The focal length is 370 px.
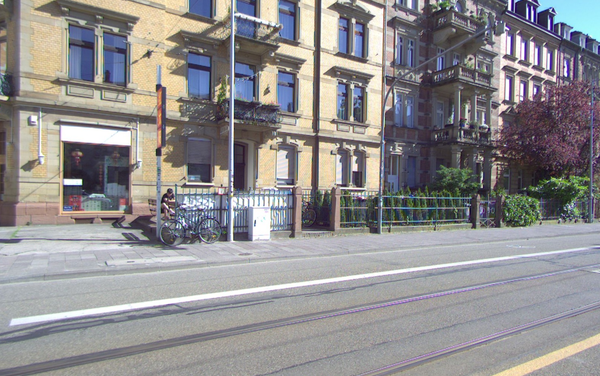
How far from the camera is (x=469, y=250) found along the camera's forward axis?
10382 mm

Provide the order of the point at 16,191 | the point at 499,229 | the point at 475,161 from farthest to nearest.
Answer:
1. the point at 475,161
2. the point at 499,229
3. the point at 16,191

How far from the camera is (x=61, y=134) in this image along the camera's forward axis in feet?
44.0

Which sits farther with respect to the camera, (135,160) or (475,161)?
(475,161)

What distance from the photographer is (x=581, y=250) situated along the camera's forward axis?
10.7m

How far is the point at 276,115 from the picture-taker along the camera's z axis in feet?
60.8

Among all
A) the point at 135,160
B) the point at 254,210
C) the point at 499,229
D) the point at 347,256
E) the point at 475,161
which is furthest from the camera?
the point at 475,161

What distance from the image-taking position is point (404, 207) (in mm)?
15847

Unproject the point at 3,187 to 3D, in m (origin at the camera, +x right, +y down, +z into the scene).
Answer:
(-10.86, -0.03, 12.91)

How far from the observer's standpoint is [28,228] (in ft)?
36.9

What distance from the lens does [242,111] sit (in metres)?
16.6

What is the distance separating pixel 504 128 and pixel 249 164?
18898 millimetres

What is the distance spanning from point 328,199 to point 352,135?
8.38 metres

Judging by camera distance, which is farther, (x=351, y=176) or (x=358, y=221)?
(x=351, y=176)

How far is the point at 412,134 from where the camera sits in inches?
965

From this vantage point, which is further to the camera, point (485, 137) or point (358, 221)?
point (485, 137)

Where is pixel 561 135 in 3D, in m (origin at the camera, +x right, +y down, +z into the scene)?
(16.10, -3.12, 23.66)

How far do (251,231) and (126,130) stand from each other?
24.8ft

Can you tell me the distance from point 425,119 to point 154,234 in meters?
19.9

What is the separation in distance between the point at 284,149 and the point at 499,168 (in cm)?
2002

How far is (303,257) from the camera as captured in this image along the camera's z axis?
28.6 feet

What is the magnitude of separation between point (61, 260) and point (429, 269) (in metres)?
7.30

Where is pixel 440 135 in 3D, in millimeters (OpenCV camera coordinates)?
(9073, -3253, 24438)
